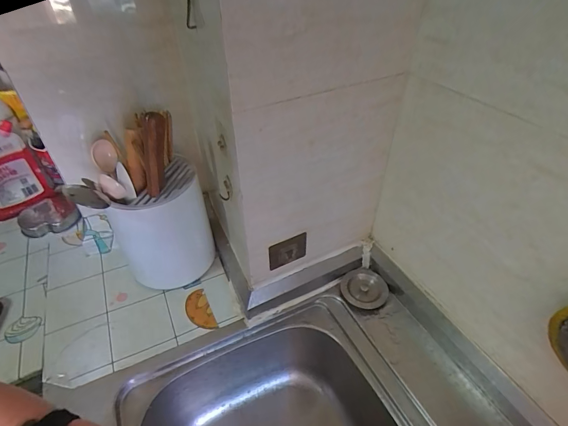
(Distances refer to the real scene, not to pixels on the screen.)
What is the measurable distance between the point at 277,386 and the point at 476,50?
0.642 metres

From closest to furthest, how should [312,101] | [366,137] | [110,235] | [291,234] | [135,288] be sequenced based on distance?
[312,101], [366,137], [291,234], [135,288], [110,235]

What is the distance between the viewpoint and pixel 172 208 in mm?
513

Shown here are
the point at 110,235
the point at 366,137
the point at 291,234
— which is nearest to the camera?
the point at 366,137

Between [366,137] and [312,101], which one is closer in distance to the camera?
[312,101]

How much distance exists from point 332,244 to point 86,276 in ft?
1.556

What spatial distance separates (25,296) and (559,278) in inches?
32.05

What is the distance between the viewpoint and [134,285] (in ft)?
2.026

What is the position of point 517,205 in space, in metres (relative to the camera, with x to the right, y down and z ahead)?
(0.256, -0.008, 0.375)

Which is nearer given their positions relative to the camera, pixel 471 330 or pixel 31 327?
pixel 471 330

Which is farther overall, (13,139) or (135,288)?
(13,139)

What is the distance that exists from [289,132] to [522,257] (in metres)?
0.308

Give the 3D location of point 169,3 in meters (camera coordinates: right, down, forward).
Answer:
(-0.142, -0.258, 0.411)

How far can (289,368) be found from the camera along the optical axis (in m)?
0.676

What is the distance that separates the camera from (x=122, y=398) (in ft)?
1.605

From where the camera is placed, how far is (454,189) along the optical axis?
444 mm

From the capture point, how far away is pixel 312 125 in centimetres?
42.2

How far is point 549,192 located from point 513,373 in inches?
10.40

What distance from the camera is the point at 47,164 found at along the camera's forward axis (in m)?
0.781

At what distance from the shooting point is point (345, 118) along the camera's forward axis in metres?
0.449

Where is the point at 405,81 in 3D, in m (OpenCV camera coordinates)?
(0.166, -0.180, 0.464)

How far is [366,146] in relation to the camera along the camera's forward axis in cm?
49.4

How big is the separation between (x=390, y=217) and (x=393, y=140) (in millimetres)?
141
